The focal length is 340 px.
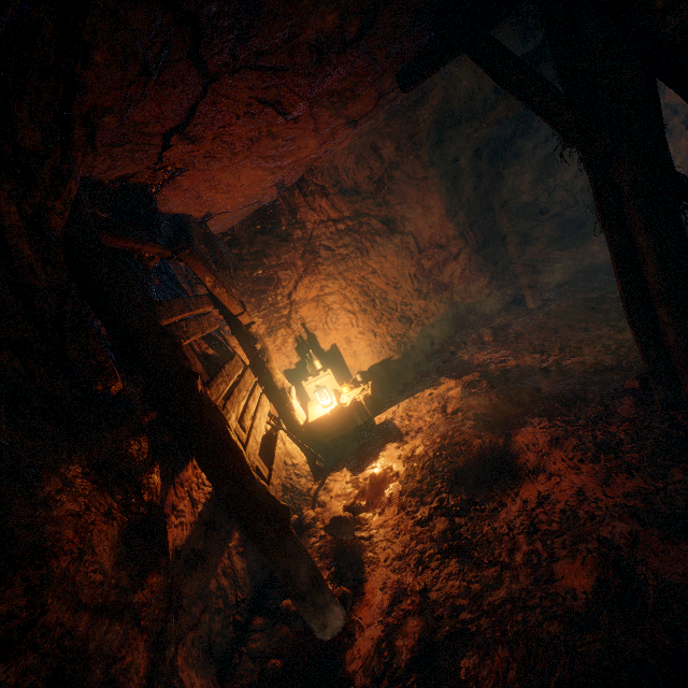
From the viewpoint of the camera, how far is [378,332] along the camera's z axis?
7.74 meters

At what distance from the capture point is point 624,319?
5543 mm

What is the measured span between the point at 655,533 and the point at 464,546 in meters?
1.49

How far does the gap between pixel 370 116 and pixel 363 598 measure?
19.0 ft

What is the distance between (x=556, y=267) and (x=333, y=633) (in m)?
8.54

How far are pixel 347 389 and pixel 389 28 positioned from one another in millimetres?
5172

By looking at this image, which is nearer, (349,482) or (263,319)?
(349,482)

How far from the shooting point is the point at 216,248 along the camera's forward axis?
5648 millimetres

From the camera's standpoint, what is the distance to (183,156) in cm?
351

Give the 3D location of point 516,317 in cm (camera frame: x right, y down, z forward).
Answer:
(391, -60, 780)

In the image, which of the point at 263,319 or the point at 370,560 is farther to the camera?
the point at 263,319

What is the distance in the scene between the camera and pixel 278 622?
11.3 ft

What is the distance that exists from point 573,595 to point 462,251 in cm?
664

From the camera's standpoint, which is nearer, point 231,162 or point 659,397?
point 659,397

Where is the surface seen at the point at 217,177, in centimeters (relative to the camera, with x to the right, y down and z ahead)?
(-168, -221, 459)

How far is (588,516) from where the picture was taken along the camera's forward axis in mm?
2988

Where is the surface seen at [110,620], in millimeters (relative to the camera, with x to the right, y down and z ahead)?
(-1315, 1557, 1935)

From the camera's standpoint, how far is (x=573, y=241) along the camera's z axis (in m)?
7.75

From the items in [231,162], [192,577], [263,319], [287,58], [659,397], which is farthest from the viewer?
[263,319]

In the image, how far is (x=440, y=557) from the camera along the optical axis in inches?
132

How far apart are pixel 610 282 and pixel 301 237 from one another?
6.46 metres

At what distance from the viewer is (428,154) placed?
666 centimetres

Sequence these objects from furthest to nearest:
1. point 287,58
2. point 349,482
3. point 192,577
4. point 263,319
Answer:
point 263,319 > point 349,482 > point 192,577 > point 287,58
